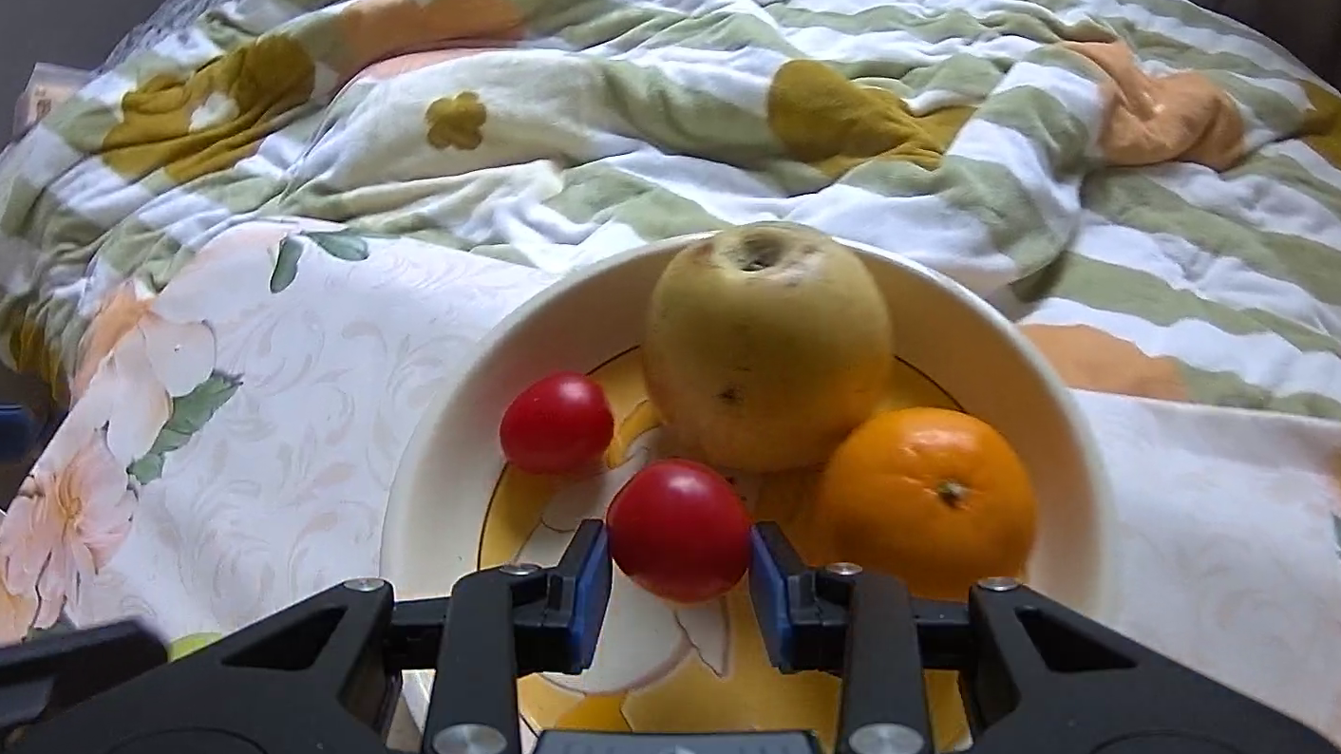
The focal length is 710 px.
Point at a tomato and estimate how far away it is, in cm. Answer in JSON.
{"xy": [677, 525], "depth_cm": 13.2}
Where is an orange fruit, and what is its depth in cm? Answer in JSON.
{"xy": [926, 496], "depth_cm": 14.9}
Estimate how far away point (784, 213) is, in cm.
53.8
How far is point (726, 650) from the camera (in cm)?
17.9
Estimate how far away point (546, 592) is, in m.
0.104
